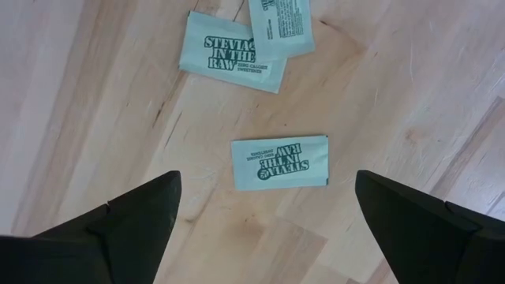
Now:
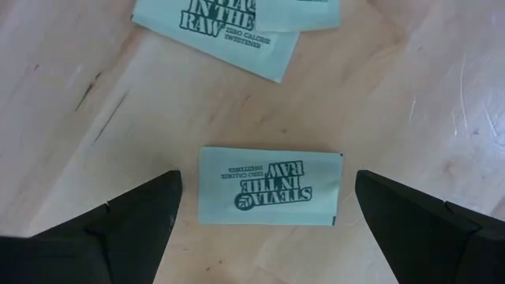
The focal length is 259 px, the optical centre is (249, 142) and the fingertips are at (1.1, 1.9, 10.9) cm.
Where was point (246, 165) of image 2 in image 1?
[262, 150]
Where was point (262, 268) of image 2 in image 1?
[282, 218]
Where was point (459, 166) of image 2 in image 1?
[418, 134]
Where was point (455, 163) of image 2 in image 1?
[414, 132]
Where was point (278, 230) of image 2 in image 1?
[289, 191]
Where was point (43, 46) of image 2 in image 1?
[129, 91]
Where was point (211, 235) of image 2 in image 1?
[245, 198]
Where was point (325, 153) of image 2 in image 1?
[315, 136]
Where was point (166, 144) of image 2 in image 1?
[209, 141]
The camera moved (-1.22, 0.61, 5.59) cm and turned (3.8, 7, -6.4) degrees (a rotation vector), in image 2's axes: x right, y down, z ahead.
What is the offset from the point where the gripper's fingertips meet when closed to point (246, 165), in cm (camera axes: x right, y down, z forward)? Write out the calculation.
In image 1: (262, 150)
Lens distortion: small
Corrected for the turn = (262, 150) rotated by (-3.8, -7, 6.4) degrees = (228, 167)
Parallax in x = 228 - 246 = -18 px
Pixels from centre = 228 - 249 = -21 px
Depth = (focal length * move right - pixels from centre * move ahead) / parallax = (259 * (-1.22) - (-21) * 5.59) / (-18) = (-315.98 - (-117.39)) / (-18) = -198.59 / (-18) = 11.0 cm
Right of the camera = (x - centre x) * depth / focal length = (246 - 249) * 11.0 / 259 = -0.1 cm
Down from the camera = (y - centre y) * depth / focal length = (165 - 142) * 11.0 / 259 = 1.0 cm
From the fingertips = (right, down, depth) - fingertips = (-0.1, 1.0, 11.0) - (1.1, 1.9, 10.9) = (-1.2, -0.9, 0.1) cm
If I closed now, would that point be between the fingertips? yes
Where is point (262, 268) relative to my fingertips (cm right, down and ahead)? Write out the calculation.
In image 1: (282, 218)
Lens distortion: small
Corrected for the turn = (282, 218) rotated by (-3.8, -7, 6.4) degrees = (241, 238)
Parallax in y = 238 - 268 = -30 px
Pixels from centre = 238 - 142 = 96 px
Depth = (focal length * move down - pixels from centre * move ahead) / parallax = (259 * 0.61 - 96 * 5.59) / (-30) = (157.99 - 536.64) / (-30) = -378.65 / (-30) = 12.6 cm
Right of the camera = (x - centre x) * depth / focal length = (262 - 249) * 12.6 / 259 = 0.6 cm
Down from the camera = (y - centre y) * depth / focal length = (268 - 142) * 12.6 / 259 = 6.1 cm
From the fingertips = (right, down, depth) - fingertips = (0.6, 6.1, 12.6) - (1.1, 1.9, 10.9) = (-0.5, 4.2, 1.7) cm
If I closed now, would that point be between the fingertips? no
